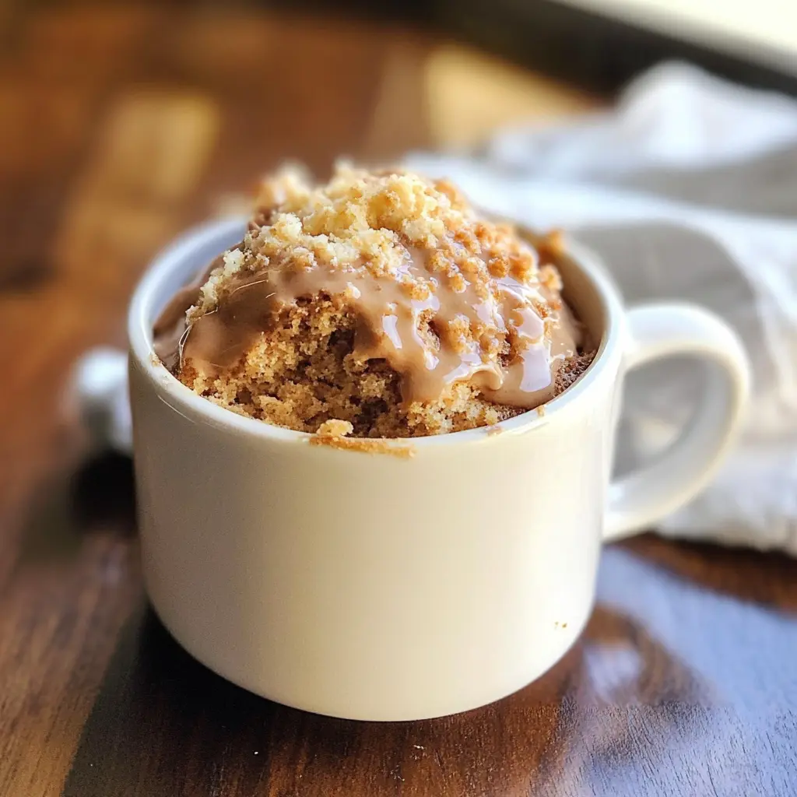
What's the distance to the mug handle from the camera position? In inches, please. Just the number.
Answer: 12.2
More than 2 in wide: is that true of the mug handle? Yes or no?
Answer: no
